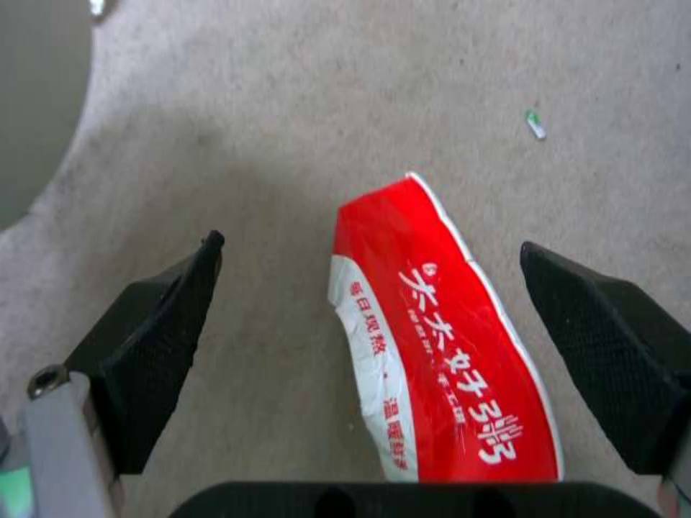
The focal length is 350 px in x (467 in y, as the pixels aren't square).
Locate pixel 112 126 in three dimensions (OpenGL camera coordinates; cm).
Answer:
(-23.1, 10.3, -34.2)

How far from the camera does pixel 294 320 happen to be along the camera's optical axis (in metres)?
0.246

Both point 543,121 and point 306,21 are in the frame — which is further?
point 306,21

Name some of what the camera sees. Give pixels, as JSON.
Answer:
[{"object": "red-and-white packet", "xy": [440, 338]}]

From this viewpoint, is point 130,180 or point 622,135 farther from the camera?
point 130,180

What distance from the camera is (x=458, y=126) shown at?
0.265 metres

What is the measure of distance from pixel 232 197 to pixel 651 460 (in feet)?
0.897

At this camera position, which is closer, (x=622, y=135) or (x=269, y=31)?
(x=622, y=135)

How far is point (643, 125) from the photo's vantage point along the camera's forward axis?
24.0 cm

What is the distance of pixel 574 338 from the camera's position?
0.308 feet

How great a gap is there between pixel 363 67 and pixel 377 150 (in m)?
0.073

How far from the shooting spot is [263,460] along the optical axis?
0.220m

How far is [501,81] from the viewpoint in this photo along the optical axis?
27.4 centimetres

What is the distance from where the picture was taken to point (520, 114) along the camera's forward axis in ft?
0.852

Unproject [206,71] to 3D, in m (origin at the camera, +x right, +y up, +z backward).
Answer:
(-0.139, 0.145, -0.345)

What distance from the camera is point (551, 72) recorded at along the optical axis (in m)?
0.269

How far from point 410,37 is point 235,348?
24.8 centimetres

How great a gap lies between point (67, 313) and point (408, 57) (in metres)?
0.322
